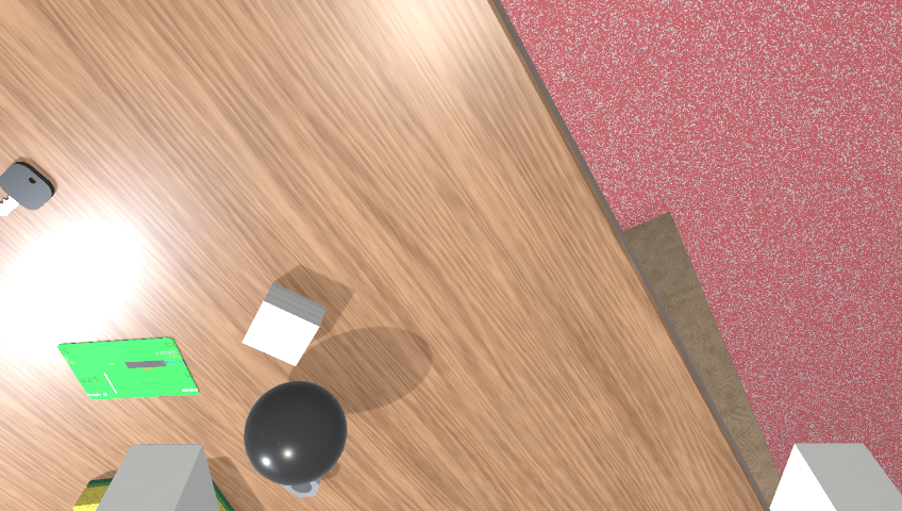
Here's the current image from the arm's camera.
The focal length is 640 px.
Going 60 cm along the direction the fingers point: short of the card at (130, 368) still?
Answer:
No
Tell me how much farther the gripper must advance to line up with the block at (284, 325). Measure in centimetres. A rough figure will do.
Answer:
Approx. 24 cm.
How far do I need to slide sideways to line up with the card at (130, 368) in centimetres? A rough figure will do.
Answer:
That's 23 cm to the left.
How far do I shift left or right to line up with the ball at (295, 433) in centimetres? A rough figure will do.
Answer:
About 10 cm to the left, I think.
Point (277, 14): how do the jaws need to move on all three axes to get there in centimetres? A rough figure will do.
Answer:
To get to point (277, 14): 9 cm to the left, 4 cm up and 24 cm forward.
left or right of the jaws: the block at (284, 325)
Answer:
Left.
